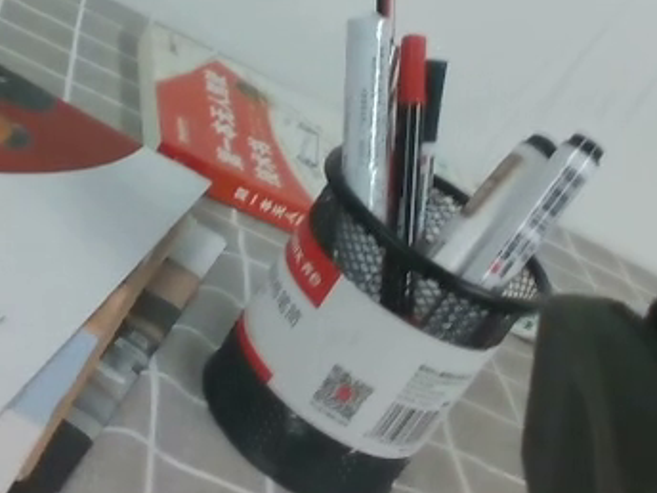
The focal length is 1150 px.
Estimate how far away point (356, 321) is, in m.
0.384
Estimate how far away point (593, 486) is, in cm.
9.8
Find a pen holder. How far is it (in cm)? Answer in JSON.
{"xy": [327, 386], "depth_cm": 39.3}
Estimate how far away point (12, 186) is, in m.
0.455
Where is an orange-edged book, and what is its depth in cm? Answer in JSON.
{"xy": [218, 119], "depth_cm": 63.4}
